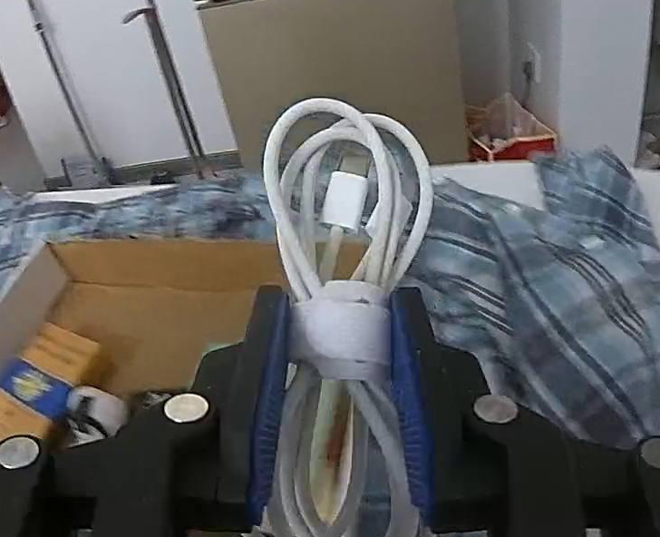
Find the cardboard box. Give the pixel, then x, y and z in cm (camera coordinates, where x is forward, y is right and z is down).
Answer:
[152,270], at (36.2, -11.8, 0.4)

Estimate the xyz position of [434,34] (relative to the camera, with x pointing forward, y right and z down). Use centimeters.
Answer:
(102.5, 21.1, -46.1)

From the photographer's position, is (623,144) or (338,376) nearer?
(338,376)

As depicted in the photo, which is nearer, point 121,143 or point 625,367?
point 625,367

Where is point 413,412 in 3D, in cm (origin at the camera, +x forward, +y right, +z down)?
(8.8, 1.3, 2.4)

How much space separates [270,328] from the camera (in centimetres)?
10.5

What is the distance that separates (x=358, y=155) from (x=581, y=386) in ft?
0.52

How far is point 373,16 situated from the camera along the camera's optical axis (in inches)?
39.59

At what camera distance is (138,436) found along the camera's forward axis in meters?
0.08

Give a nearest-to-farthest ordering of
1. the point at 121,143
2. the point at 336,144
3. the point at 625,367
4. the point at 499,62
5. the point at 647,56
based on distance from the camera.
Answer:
1. the point at 336,144
2. the point at 625,367
3. the point at 647,56
4. the point at 499,62
5. the point at 121,143

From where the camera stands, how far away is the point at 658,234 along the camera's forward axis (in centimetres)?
33.3

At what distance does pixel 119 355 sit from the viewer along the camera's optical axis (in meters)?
0.33

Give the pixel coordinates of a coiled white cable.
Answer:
(347,270)

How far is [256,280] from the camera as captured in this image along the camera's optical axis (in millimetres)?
349

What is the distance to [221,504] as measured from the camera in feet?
0.23

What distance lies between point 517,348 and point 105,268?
0.27 m

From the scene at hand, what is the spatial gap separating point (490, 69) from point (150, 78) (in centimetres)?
107.6

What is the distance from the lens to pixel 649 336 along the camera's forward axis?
0.24 meters

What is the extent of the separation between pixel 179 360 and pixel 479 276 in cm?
18.0
